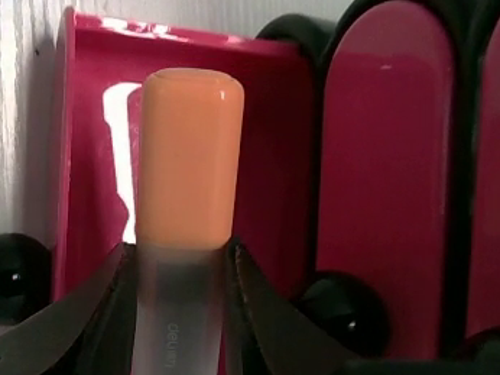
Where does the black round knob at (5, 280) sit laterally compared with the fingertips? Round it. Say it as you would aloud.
Left six centimetres
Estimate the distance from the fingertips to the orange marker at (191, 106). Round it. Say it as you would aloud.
Four centimetres
